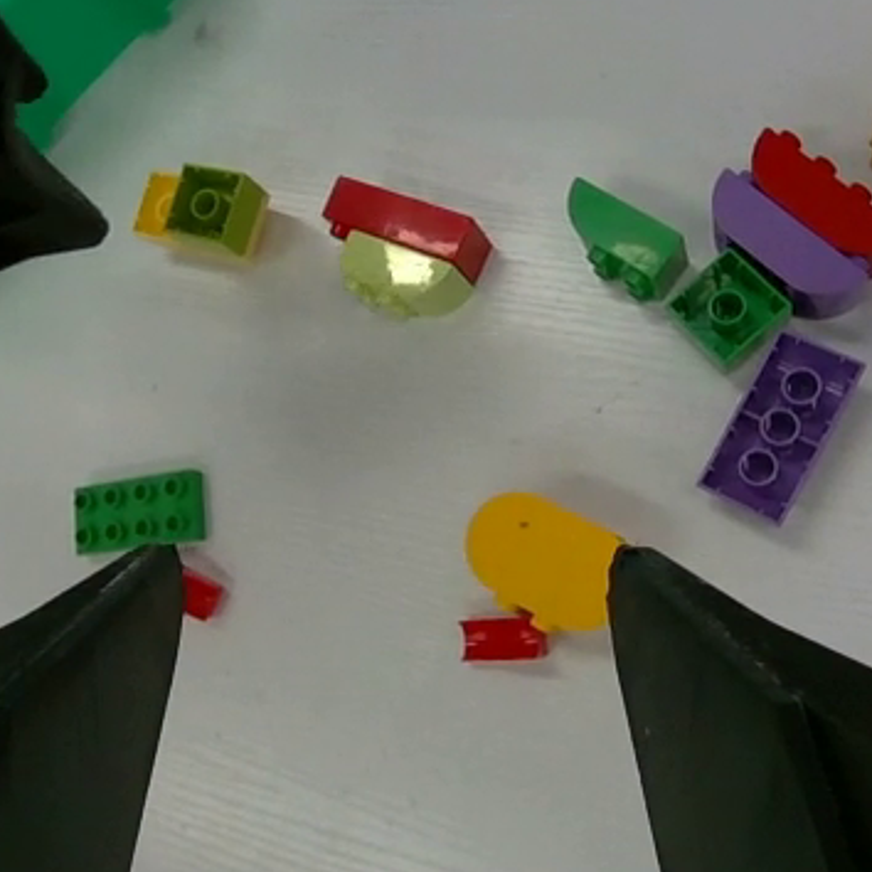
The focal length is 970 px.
Question: If the yellow rounded lego at column 538, row 555 slid into the green brick at column 156, row 508, which way would the green brick at column 156, row 508 get knocked from the camera's view, right or left?
Answer: left

Question: On the horizontal interval spanning the centers of the green brick at column 156, row 508 and the yellow rounded lego at column 538, row 555, which end, left or right, is the green brick at column 156, row 508 at?
Answer: left

